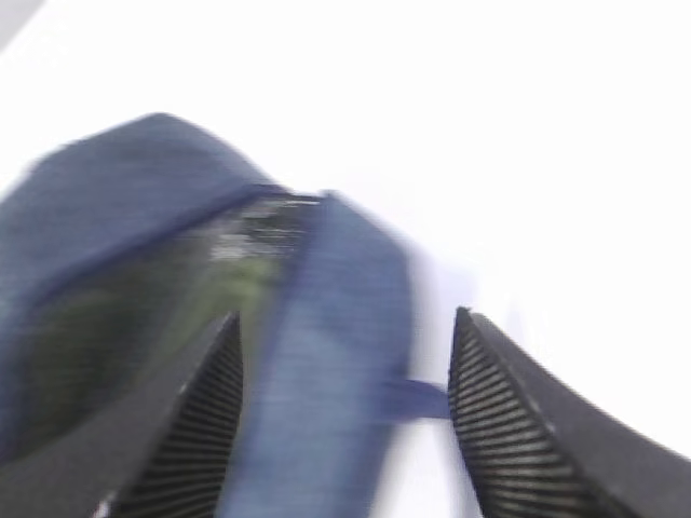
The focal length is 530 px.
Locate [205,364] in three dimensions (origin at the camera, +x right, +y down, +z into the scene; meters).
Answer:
(-0.025, 0.022, 0.094)

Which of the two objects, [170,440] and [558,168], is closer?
[170,440]

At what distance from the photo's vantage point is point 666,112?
304 mm

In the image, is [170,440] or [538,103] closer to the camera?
[170,440]

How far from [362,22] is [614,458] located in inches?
17.71

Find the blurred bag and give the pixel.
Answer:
[336, 325]

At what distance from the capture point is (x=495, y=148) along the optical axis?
0.36 m

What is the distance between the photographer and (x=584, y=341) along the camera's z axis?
0.30 meters

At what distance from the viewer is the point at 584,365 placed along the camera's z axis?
0.970ft

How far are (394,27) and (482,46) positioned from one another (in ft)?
0.28

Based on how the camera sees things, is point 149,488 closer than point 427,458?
Yes

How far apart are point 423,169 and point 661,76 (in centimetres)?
15.5

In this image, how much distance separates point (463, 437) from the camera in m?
0.11

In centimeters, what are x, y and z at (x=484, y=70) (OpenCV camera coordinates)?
(9.7, -12.1, 38.1)

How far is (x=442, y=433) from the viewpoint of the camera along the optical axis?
0.33m

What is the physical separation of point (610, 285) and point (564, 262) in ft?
0.09

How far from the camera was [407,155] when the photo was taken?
39.9cm

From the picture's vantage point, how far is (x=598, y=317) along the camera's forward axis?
0.977 ft
